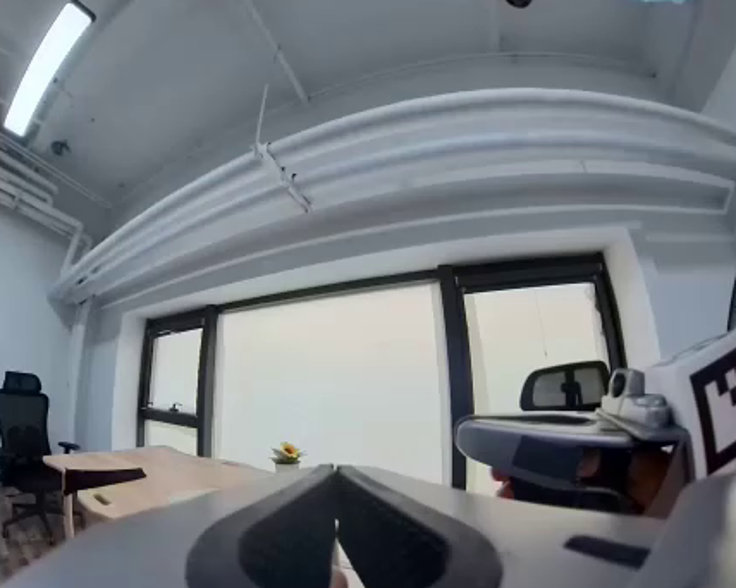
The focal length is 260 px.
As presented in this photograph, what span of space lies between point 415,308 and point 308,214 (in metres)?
0.84

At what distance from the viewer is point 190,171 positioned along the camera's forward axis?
1945mm

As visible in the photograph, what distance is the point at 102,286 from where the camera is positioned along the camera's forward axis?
1630 mm

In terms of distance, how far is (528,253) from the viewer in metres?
1.34

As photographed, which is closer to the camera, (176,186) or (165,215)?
(165,215)

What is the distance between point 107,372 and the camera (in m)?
1.62

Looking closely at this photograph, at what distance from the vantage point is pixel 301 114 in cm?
173.6

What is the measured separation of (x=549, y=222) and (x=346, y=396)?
140.6 centimetres

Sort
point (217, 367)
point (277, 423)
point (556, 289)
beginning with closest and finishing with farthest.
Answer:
point (556, 289)
point (277, 423)
point (217, 367)

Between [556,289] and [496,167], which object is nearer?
[496,167]

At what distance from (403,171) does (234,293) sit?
51.31 inches

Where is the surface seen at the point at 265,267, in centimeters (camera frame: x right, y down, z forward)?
(-59.8, -17.0, 147.1)

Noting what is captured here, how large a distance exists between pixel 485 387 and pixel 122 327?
9.534 feet

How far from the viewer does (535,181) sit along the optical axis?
1195 millimetres

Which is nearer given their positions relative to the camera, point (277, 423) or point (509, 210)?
point (509, 210)

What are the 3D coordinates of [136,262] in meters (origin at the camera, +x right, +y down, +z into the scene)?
(-1.634, -0.295, 1.459)

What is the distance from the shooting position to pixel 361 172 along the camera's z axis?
1.10 metres

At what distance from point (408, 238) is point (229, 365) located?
1.53 m

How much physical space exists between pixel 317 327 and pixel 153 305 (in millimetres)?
1413

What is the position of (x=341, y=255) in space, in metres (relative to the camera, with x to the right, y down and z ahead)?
(-0.137, -0.204, 1.363)

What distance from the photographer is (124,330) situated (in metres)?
1.77

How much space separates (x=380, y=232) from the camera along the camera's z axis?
1.35 metres

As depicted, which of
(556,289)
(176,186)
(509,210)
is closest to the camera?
(509,210)
